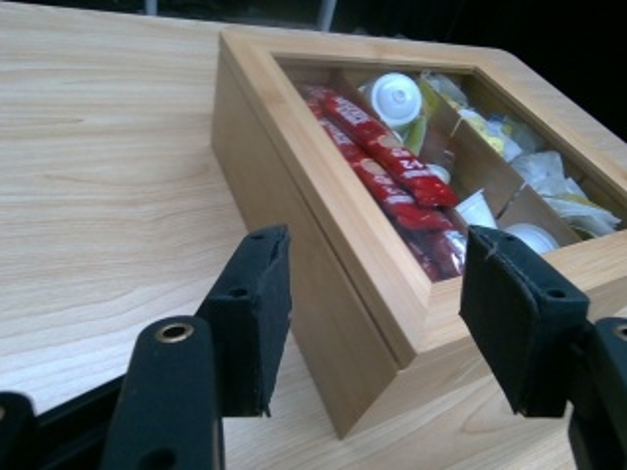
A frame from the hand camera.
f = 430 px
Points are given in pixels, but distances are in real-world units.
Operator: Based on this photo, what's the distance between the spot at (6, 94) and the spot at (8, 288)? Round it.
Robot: 17 centimeters
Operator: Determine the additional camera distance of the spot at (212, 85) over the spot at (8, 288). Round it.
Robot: 17 centimeters
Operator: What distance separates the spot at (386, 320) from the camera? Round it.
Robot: 15 centimeters
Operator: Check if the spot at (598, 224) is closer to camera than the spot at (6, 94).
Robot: Yes
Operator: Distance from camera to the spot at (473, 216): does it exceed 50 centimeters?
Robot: No
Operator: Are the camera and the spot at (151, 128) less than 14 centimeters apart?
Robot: No
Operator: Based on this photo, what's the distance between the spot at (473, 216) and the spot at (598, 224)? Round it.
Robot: 7 centimeters
